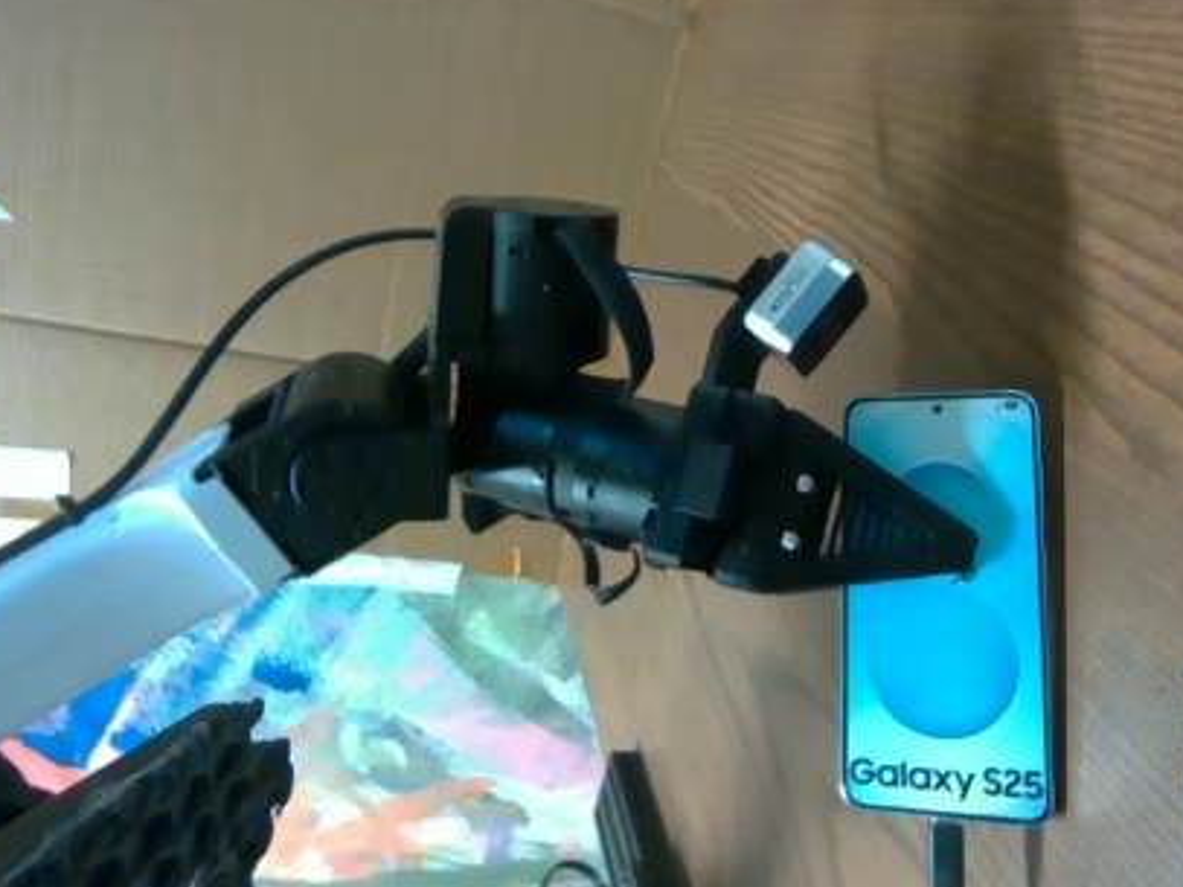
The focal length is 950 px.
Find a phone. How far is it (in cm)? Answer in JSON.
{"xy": [949, 661], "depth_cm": 33.2}
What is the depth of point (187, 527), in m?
0.331
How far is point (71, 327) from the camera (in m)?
0.834
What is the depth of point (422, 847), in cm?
113.5
